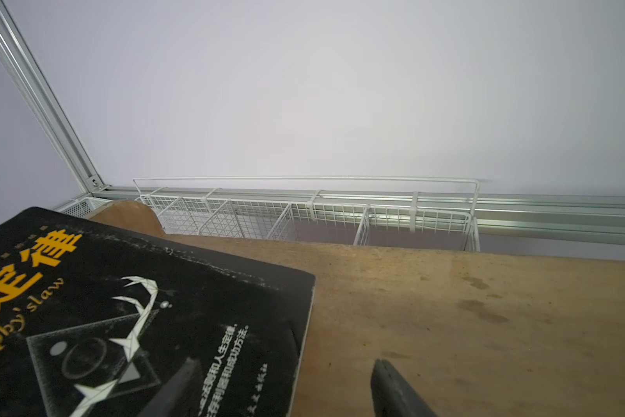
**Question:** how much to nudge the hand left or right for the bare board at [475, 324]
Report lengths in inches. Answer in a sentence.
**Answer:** Relative to the jaws, the side-to-side position of the bare board at [475, 324] is 4.1 in to the right.

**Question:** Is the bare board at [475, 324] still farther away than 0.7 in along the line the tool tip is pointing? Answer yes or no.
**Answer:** yes

